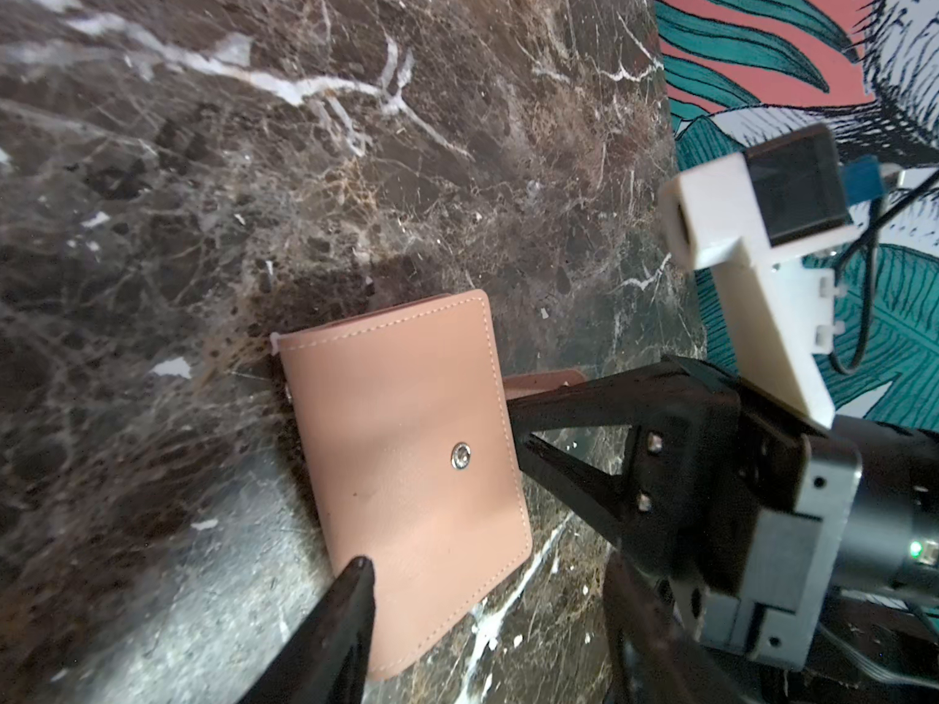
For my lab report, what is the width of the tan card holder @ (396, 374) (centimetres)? 7.3
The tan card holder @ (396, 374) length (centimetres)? 10.4
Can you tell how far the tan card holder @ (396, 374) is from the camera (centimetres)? 12.9
